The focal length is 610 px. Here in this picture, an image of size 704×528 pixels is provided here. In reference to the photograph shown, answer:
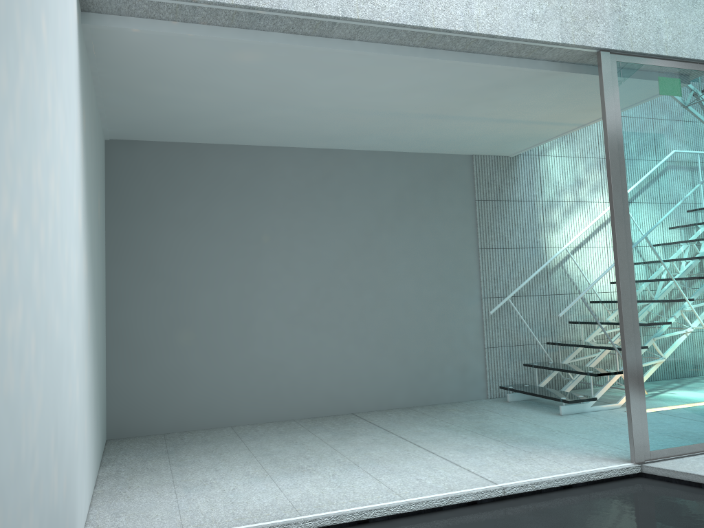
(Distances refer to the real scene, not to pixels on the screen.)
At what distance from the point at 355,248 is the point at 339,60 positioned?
1.94 m

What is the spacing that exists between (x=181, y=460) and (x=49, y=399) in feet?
6.60

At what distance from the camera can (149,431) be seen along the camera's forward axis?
13.3 feet

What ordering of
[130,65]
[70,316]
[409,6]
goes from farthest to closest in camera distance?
[130,65], [409,6], [70,316]

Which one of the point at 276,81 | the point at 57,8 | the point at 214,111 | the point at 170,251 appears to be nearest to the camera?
the point at 57,8

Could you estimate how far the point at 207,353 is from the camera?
4.23 meters

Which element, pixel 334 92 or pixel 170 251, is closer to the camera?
pixel 334 92

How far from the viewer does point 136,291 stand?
13.5ft

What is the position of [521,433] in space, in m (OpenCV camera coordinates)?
(1.01, 1.14, 3.64)

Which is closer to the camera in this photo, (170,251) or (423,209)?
(170,251)

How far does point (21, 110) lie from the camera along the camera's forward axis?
118cm

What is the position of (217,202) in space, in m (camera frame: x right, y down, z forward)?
(-0.96, -0.29, 4.36)

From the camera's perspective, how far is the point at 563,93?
3607mm

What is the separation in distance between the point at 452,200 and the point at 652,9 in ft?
6.96

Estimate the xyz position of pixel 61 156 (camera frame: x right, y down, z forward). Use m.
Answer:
(-0.85, -0.25, 1.78)

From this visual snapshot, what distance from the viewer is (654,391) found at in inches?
118

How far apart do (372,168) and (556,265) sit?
6.04 ft

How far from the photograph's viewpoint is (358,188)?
473cm

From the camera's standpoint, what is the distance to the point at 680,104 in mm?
3246

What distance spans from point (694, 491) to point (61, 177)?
9.21ft

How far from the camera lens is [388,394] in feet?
15.2

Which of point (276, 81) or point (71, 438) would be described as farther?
point (276, 81)

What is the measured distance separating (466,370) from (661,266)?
6.89 feet
